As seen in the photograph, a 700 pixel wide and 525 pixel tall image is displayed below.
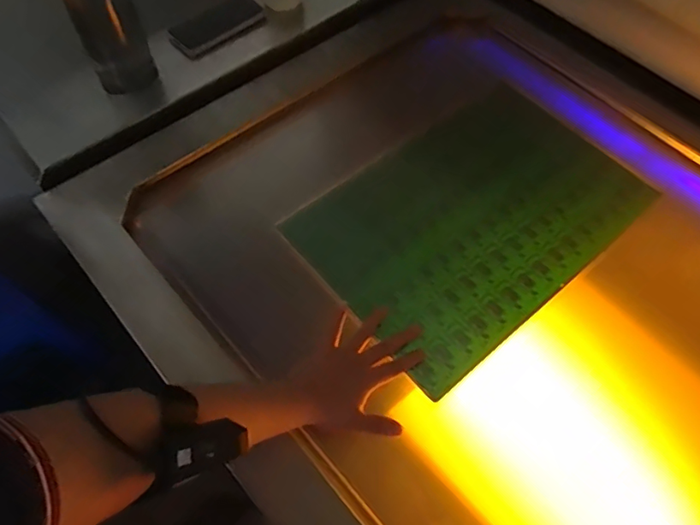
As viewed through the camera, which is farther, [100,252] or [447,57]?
[447,57]

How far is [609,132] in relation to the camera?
997 mm

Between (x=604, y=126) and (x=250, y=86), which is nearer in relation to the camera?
(x=250, y=86)

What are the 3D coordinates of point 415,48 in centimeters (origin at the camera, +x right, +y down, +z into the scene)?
(11.6, -38.1, 92.7)

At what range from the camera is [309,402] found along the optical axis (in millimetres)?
583

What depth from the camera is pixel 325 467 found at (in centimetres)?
56.0

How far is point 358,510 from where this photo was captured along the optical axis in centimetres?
55.5

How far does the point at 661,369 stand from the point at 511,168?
467 millimetres

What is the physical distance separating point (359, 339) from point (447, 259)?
174 millimetres

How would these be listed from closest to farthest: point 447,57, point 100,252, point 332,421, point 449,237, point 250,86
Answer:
point 332,421 < point 100,252 < point 449,237 < point 250,86 < point 447,57

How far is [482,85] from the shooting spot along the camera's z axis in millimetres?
915

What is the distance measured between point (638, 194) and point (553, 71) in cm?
32.6

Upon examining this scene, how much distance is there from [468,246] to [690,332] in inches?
19.33

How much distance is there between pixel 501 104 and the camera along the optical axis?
895 millimetres

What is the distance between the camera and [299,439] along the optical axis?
558mm

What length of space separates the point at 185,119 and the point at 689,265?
0.899 meters

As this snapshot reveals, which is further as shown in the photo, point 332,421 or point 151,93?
point 151,93

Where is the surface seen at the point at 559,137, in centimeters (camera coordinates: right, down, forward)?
(34.0, -20.3, 84.6)

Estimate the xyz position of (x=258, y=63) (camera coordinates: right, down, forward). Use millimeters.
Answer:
(-146, -316, 829)

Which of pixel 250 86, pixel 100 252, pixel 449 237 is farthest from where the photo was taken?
pixel 250 86

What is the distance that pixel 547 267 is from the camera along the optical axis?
0.710 meters

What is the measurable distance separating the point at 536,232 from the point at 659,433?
17.89 inches

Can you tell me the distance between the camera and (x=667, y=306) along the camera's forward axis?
3.109ft
